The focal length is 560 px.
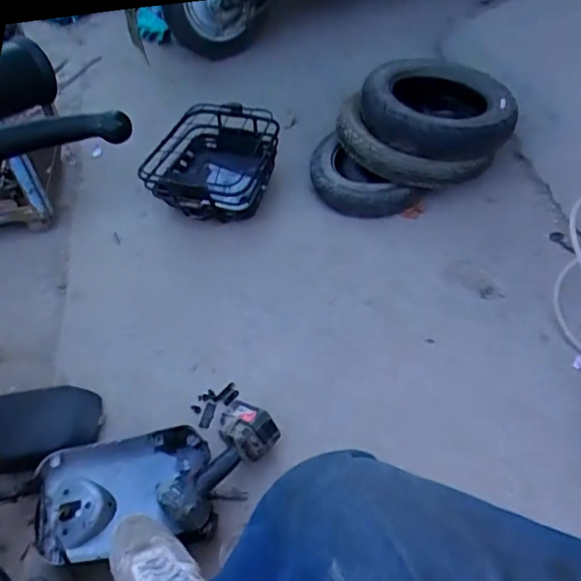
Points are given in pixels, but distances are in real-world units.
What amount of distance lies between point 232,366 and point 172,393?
5.30 inches

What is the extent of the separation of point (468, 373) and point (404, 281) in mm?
253

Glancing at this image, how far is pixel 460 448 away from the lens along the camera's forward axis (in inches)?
42.67

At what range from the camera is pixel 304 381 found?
1.143m

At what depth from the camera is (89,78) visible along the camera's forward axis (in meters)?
1.562

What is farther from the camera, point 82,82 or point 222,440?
point 82,82

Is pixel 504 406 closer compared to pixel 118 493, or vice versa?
pixel 118 493

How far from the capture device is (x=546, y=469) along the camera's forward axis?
1055mm

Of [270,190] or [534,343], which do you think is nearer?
[534,343]

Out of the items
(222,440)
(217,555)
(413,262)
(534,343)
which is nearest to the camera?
(217,555)

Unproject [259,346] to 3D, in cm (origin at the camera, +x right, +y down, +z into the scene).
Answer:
(-6.5, 12.0, 119.5)

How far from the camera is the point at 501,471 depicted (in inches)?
42.15

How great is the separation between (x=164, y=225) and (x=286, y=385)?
0.528 metres

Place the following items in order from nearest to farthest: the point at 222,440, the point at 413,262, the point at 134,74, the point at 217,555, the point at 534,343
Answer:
1. the point at 217,555
2. the point at 222,440
3. the point at 534,343
4. the point at 413,262
5. the point at 134,74

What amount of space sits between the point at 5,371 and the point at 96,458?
1.127ft

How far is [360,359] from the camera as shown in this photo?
1.176 m

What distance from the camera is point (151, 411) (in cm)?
112.7

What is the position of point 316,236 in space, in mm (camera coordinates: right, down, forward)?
(62, -129, 1338)

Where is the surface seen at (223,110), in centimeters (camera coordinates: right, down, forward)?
(-15.5, -41.8, 130.1)

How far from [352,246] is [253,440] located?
1.806 ft

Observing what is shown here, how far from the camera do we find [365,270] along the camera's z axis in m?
1.292

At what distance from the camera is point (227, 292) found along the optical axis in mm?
1303

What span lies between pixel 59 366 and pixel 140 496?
0.334 metres
